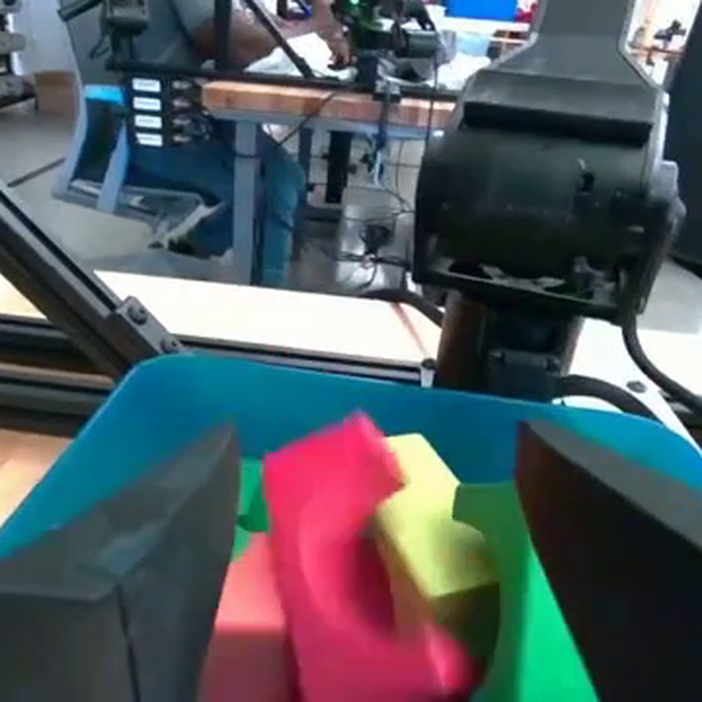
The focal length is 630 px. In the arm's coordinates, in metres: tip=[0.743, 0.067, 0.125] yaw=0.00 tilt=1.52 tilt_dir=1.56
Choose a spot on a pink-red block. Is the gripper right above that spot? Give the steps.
Pink-red block: at (342, 517)
Where the gripper would land: (341, 655)
Gap right in the picture ~ 0.001 m
Gap up in the picture ~ 0.030 m
Picture right, in the arm's axes = (cos(yaw), sin(yaw)) = (cos(0.00), sin(0.00)) = (1.000, 0.000)
Picture up, in the arm's axes = (-sin(yaw), cos(yaw)) = (0.000, 1.000)
Move = gap right * picture right + gap up * picture up = 0.001 * (1.000, 0.000) + 0.030 * (0.000, 1.000) = (0.001, 0.030) m
New position = tip + move = (0.743, 0.067) + (0.001, 0.030) = (0.744, 0.097) m
Length of the move = sqrt(0.001**2 + 0.030**2) = 0.030 m
Lined up (within 0.02 m)? 0.030 >= 0.02, so no
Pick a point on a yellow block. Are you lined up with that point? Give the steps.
Yellow block: at (439, 537)
Where the gripper would land: (341, 655)
Gap right in the picture ~ 0.023 m
Gap up in the picture ~ 0.022 m
Picture right, in the arm's axes = (cos(yaw), sin(yaw)) = (cos(0.00), sin(0.00)) = (1.000, 0.000)
Picture up, in the arm's axes = (-sin(yaw), cos(yaw)) = (0.000, 1.000)
Move = gap right * picture right + gap up * picture up = 0.023 * (1.000, 0.000) + 0.022 * (0.000, 1.000) = (0.023, 0.022) m
New position = tip + move = (0.743, 0.067) + (0.023, 0.022) = (0.766, 0.089) m
Length of the move = sqrt(0.023**2 + 0.022**2) = 0.032 m
Lined up (within 0.02 m)? 0.032 >= 0.02, so no
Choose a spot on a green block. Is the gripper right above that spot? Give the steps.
Green block: at (527, 584)
Where the gripper would land: (341, 655)
Gap right in the picture ~ 0.037 m
Gap up in the picture ~ 0.005 m
Picture right, in the arm's axes = (cos(yaw), sin(yaw)) = (cos(0.00), sin(0.00)) = (1.000, 0.000)
Picture up, in the arm's axes = (-sin(yaw), cos(yaw)) = (0.000, 1.000)
Move = gap right * picture right + gap up * picture up = 0.037 * (1.000, 0.000) + 0.005 * (0.000, 1.000) = (0.037, 0.005) m
New position = tip + move = (0.743, 0.067) + (0.037, 0.005) = (0.780, 0.072) m
Length of the move = sqrt(0.037**2 + 0.005**2) = 0.037 m
Lined up (within 0.02 m)? 0.037 >= 0.02, so no
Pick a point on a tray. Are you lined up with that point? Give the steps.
Tray: at (137, 390)
Where the gripper would land: (341, 655)
Gap right in the picture ~ -0.064 m
Gap up in the picture ~ 0.095 m
Picture right, in the arm's axes = (cos(yaw), sin(yaw)) = (cos(0.00), sin(0.00)) = (1.000, 0.000)
Picture up, in the arm's axes = (-sin(yaw), cos(yaw)) = (0.000, 1.000)
Move = gap right * picture right + gap up * picture up = -0.064 * (1.000, 0.000) + 0.095 * (0.000, 1.000) = (-0.064, 0.095) m
New position = tip + move = (0.743, 0.067) + (-0.064, 0.095) = (0.679, 0.162) m
Length of the move = sqrt((-0.064)**2 + 0.095**2) = 0.115 m
Lined up (within 0.02 m)? 0.115 >= 0.02, so no
